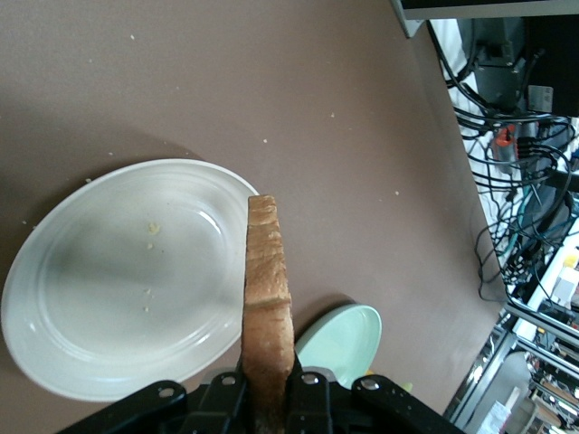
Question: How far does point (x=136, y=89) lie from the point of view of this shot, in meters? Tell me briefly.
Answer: Depth: 0.224 meters.

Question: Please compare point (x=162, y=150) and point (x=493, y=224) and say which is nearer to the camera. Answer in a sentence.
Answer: Point (x=162, y=150) is in front.

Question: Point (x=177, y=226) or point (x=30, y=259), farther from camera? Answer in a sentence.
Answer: Point (x=177, y=226) is the more distant one.

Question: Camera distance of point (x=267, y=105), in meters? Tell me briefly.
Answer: 0.291 meters from the camera.

